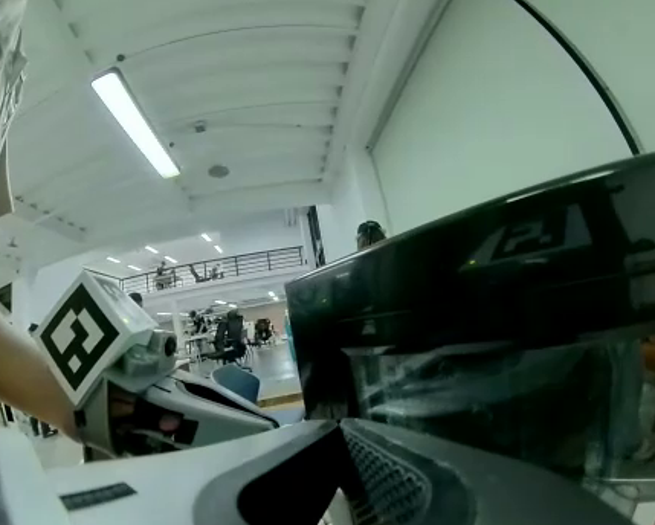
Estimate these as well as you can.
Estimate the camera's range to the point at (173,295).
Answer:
557.9 cm
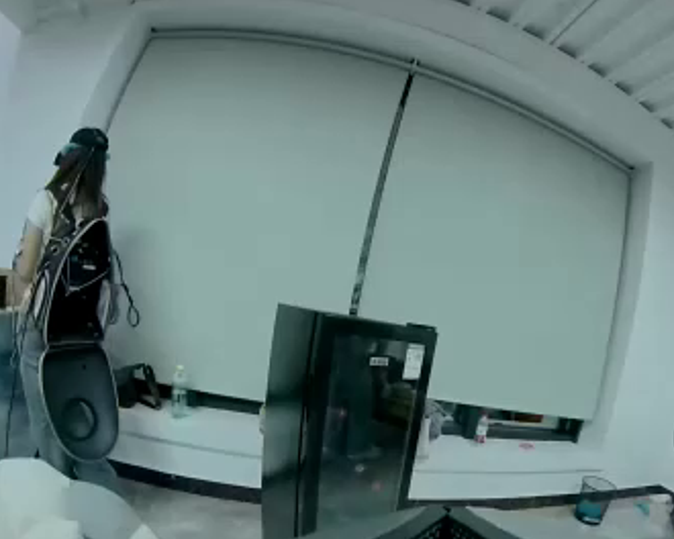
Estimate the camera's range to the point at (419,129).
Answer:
177.8 cm
